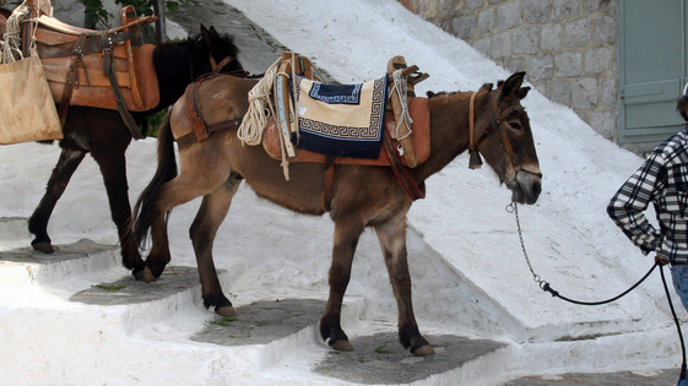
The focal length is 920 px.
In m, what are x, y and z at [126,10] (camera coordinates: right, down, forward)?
(-1.25, -1.06, 5.26)

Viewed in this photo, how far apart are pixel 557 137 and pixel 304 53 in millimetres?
2471

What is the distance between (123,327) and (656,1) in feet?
15.2

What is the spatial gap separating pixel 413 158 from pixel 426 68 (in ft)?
12.8

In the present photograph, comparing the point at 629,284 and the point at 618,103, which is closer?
the point at 629,284

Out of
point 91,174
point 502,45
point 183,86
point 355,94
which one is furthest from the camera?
point 502,45

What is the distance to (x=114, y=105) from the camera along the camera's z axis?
5139mm

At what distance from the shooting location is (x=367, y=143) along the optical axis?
14.3 feet

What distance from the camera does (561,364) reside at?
16.7 ft

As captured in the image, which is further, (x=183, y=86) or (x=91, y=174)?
(x=91, y=174)

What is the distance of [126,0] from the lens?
7601 mm

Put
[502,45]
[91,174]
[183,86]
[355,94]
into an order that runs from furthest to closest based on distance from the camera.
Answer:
[502,45], [91,174], [183,86], [355,94]

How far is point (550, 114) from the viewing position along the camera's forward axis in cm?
748

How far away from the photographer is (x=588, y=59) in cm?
737

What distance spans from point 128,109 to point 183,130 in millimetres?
454

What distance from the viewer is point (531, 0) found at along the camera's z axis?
784 cm

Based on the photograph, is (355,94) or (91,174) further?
(91,174)

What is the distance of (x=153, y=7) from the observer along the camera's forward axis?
25.8 feet

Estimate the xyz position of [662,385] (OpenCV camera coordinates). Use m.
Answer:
(1.58, 0.96, 4.81)

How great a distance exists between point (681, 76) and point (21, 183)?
15.4ft

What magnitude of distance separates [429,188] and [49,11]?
2.79 meters

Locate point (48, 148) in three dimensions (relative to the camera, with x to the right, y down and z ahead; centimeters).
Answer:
(-214, -32, 655)

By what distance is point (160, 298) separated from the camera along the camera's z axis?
4.69m
